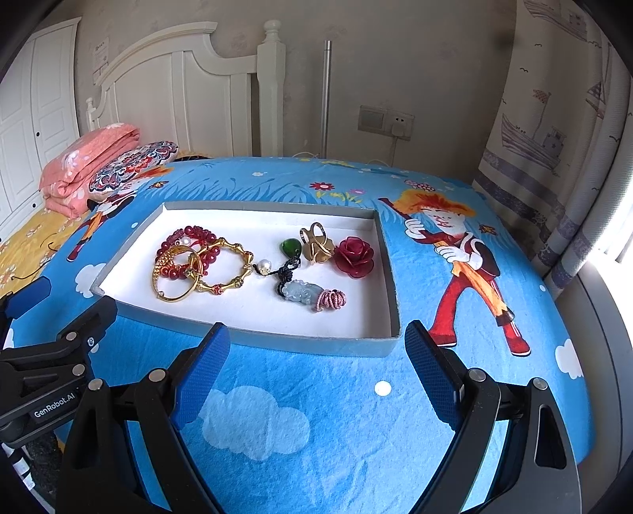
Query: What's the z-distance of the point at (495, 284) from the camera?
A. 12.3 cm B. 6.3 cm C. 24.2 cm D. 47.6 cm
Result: C
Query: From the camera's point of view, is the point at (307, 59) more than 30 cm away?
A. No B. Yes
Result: B
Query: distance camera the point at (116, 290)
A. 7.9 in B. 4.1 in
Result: A
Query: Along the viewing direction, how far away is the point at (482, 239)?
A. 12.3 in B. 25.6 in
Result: A
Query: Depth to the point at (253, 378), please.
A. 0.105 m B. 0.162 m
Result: B
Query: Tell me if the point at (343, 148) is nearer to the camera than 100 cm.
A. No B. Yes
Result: B
